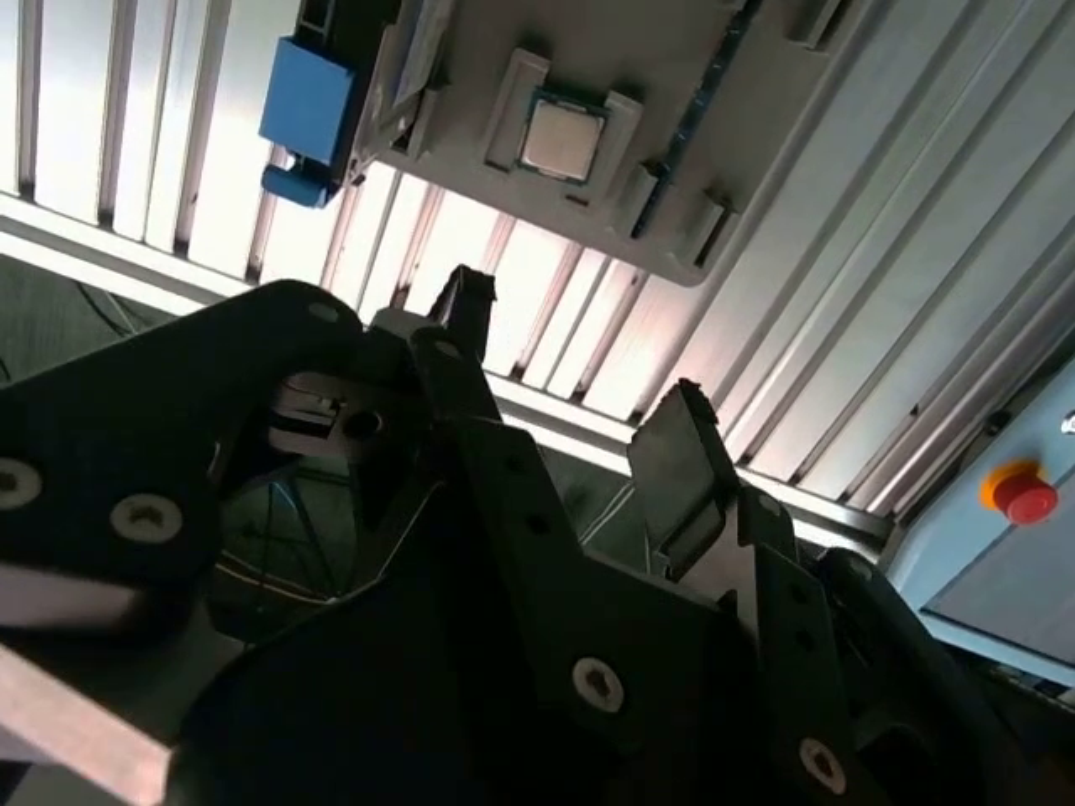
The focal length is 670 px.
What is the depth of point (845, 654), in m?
0.10
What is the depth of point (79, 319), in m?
1.31
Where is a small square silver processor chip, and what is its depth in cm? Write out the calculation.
Position in the image: (565, 133)
Opposite edges: (551, 175), (572, 104)
Apparent size = √((572 - 551)² + (175 - 104)²) = 74 px
Actual size ≈ 3.3 cm
Distance from the camera = focal length × actual size / apparent size = 670 × 3.3 / 74 = 29.9 cm
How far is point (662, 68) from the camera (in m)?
0.31
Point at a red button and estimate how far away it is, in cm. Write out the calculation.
Position in the image: (1028, 499)
Opposite edges: (1006, 478), (1045, 518)
Apparent size = √((1045 - 1006)² + (518 - 478)²) = 56 px
Actual size ≈ 3.0 cm
Distance from the camera = focal length × actual size / apparent size = 670 × 3.0 / 56 = 35.9 cm
